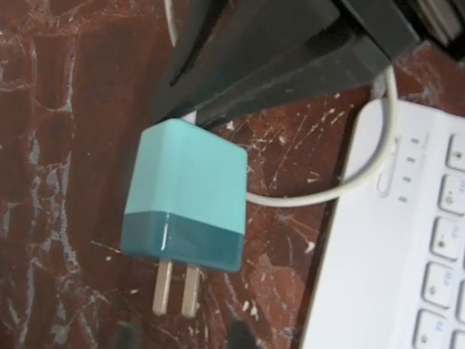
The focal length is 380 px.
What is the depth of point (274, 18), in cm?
10.0
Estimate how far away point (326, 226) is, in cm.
16.0
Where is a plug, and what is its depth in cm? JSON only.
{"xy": [183, 219], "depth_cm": 12.3}
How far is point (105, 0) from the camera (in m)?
0.224
